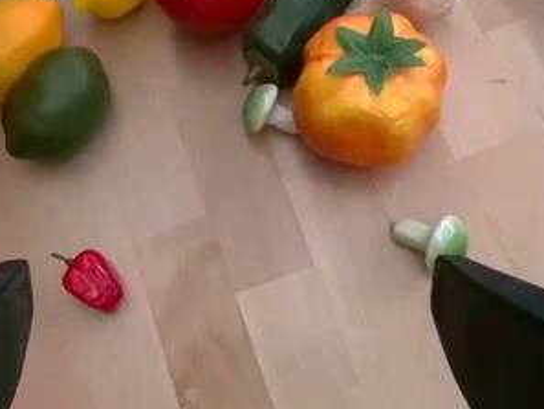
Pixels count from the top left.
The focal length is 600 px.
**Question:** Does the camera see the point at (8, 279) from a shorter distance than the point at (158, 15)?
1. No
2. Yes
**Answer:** 2

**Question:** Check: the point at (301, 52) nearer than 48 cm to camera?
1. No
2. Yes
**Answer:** 2

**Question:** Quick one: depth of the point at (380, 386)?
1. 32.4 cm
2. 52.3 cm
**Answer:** 1

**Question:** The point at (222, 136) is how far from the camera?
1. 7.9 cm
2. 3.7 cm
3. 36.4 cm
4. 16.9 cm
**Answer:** 3

